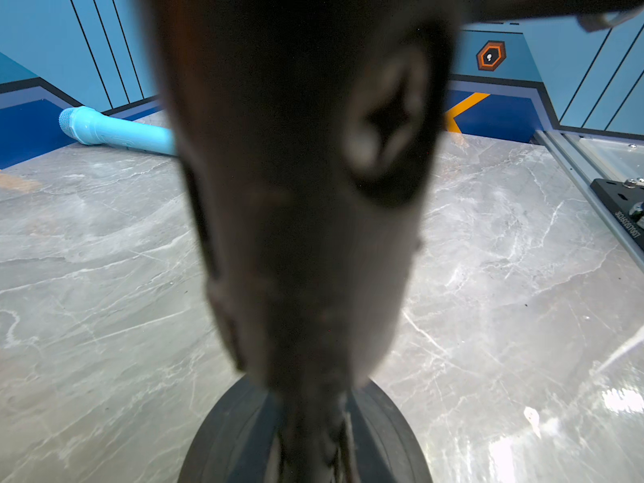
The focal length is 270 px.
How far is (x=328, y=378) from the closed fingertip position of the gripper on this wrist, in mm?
26

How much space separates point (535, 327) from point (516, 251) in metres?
0.08

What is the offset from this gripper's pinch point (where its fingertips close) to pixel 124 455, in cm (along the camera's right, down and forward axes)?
(-9.5, 5.1, 3.7)

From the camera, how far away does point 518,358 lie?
18.7cm

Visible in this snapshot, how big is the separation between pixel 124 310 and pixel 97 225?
0.12m

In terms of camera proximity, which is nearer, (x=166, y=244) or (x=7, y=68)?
(x=166, y=244)

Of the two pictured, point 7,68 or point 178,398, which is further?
point 7,68

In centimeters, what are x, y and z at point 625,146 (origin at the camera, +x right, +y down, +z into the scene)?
(51.6, -15.3, 48.0)

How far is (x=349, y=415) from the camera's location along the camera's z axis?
7.5 centimetres

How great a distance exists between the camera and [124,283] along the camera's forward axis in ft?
0.69

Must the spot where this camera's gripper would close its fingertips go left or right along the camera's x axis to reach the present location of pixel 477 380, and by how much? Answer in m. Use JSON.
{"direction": "right", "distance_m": 0.100}

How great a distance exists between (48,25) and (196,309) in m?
0.49

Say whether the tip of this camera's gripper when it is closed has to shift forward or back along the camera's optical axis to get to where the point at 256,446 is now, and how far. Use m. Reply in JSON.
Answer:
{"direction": "back", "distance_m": 0.031}

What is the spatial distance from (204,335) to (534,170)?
1.560 feet

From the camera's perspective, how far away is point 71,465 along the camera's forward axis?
0.13m

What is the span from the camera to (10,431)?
13.5cm

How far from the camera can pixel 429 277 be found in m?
0.24

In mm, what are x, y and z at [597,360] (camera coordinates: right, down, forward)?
(182, 73, 189)

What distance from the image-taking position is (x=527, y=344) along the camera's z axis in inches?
7.66

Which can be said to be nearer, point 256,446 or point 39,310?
point 256,446

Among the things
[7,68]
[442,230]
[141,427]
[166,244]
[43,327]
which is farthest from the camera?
[7,68]

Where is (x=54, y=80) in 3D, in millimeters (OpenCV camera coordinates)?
(-408, -230, 389)

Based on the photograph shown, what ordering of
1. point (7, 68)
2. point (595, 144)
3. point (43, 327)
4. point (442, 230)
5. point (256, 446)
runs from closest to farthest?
point (256, 446) < point (43, 327) < point (442, 230) < point (7, 68) < point (595, 144)

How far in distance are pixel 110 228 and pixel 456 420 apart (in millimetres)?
318

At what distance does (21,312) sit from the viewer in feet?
0.61

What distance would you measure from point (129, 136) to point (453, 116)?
58.5cm

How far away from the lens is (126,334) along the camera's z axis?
179 mm
